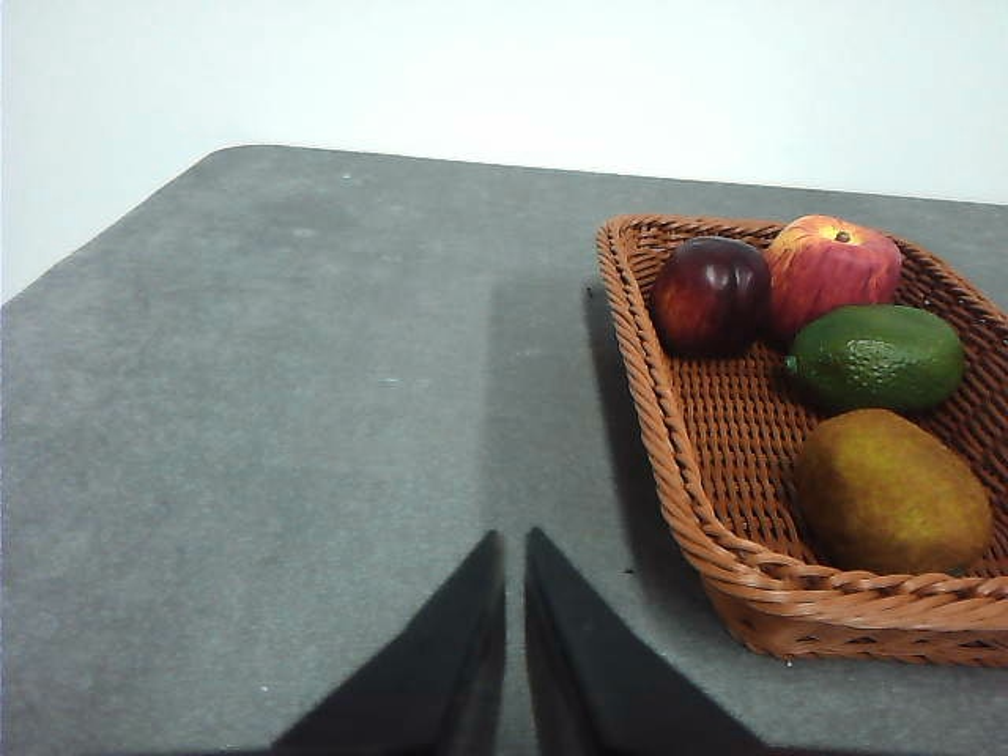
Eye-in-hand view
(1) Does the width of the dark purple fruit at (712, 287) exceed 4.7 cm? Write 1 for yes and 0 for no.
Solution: 1
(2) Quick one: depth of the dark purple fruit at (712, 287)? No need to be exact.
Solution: 36 cm.
